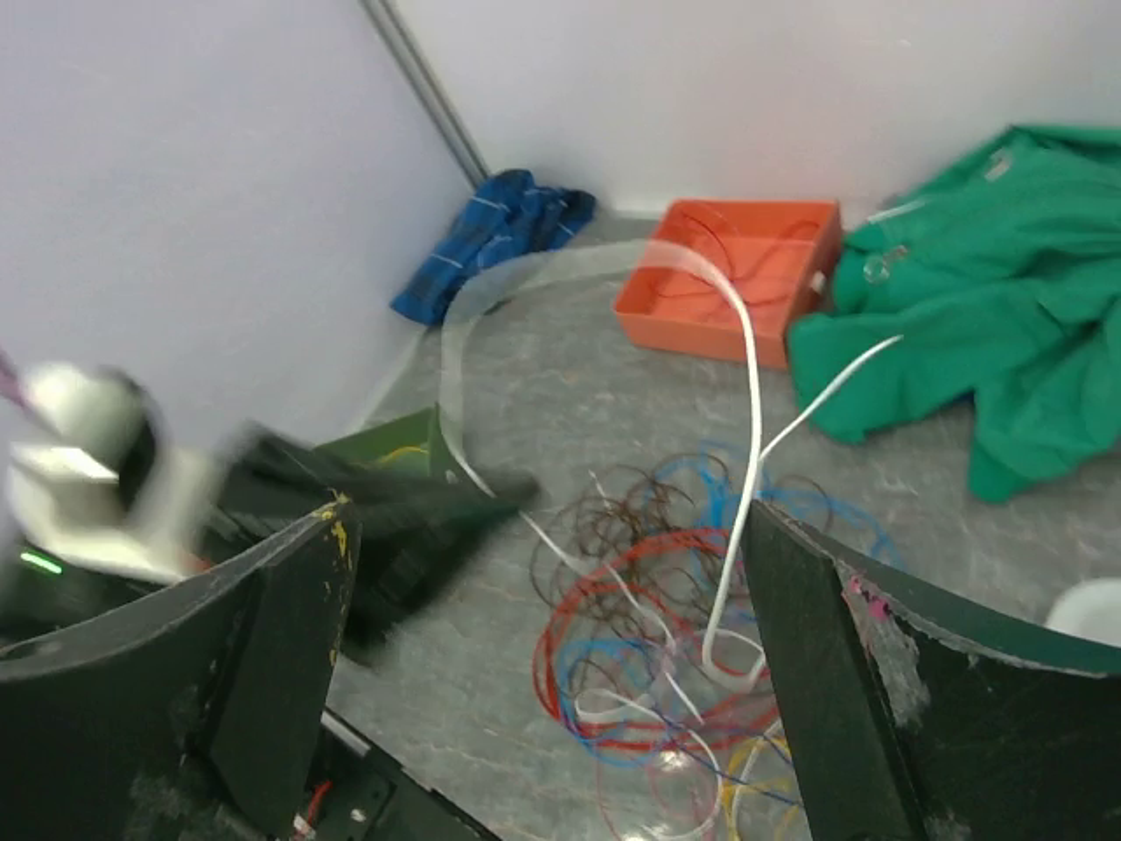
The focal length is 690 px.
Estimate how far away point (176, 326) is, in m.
0.771
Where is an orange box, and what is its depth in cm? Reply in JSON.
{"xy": [773, 246], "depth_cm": 79.2}
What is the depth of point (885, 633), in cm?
8.5
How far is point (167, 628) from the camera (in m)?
0.081
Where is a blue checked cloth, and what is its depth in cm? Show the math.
Pixel: (515, 218)
Endpoints: (401, 291), (562, 189)
Span in pixels = √((562 − 401)² + (291 − 189)²) = 191 px
Real span ≈ 26.7 cm
Depth = focal length × real span ÷ span in pixels = 690 × 26.7 ÷ 191 = 96.5 cm
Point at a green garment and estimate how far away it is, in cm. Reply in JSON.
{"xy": [994, 267], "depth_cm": 52.3}
